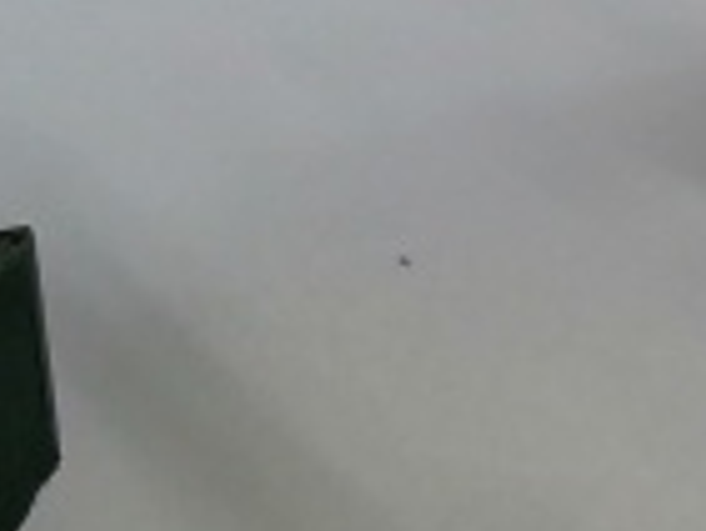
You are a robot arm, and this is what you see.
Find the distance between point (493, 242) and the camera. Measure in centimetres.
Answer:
24.8 cm
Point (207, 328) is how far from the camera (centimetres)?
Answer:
24.3 cm
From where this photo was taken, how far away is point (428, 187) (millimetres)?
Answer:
265 mm
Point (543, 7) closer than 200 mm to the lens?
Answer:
no
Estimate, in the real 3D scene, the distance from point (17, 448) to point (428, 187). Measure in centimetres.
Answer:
18.4 cm
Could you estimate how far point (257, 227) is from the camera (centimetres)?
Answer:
26.5 cm
